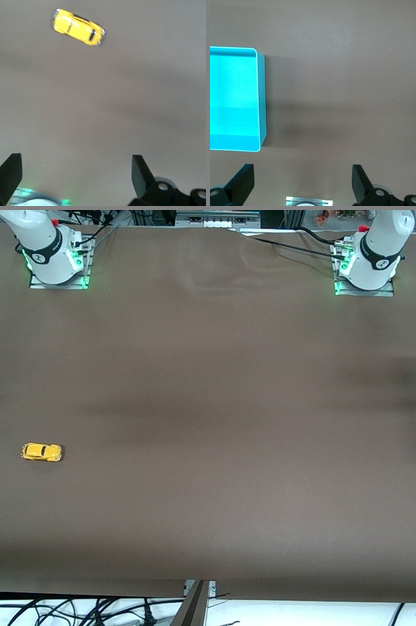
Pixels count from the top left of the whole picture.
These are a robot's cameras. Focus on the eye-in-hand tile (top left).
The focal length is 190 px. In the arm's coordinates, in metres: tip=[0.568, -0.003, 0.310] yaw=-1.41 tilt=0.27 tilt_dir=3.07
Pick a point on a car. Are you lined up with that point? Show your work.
Car: at (78, 27)
Spot straight below the gripper: (92, 68)
Gap right in the image: about -0.028 m
Gap up in the image: about 0.096 m
Image right, in the arm's axes = (cos(yaw), sin(yaw)) = (cos(-1.41), sin(-1.41)) = (0.160, -0.987)
Image up, in the arm's axes = (-sin(yaw), cos(yaw)) = (0.987, 0.160)
Move = gap right * image right + gap up * image up = -0.028 * (0.160, -0.987) + 0.096 * (0.987, 0.160) = (0.090, 0.043) m
New position = tip + move = (0.568, -0.003) + (0.090, 0.043) = (0.658, 0.040) m
Distance to move = sqrt(0.090^2 + 0.043^2) = 0.100 m
Lined up (within 0.02 m)? 0.100 >= 0.02, so no
